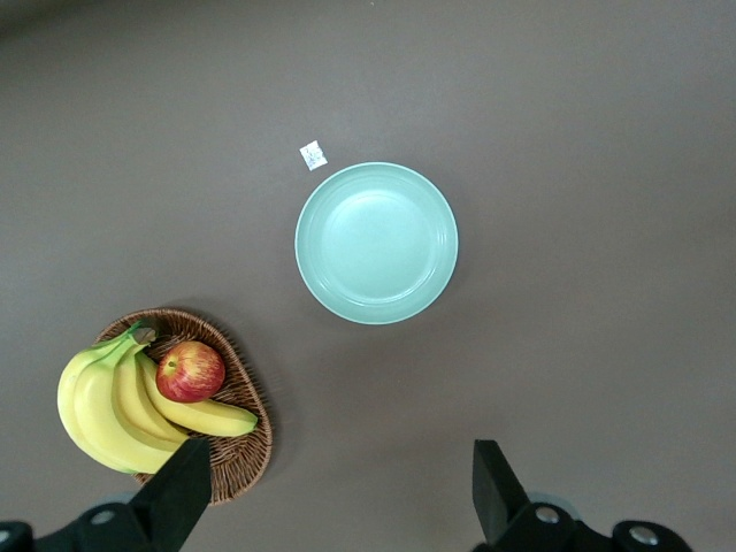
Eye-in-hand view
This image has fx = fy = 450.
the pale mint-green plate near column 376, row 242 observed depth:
55.9 centimeters
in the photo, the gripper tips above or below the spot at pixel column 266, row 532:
above
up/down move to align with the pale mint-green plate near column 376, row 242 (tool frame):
up 7.6 centimeters
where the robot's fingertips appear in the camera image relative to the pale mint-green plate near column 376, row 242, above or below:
below
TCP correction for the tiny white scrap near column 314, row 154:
left 6.0 centimeters, then up 18.3 centimeters
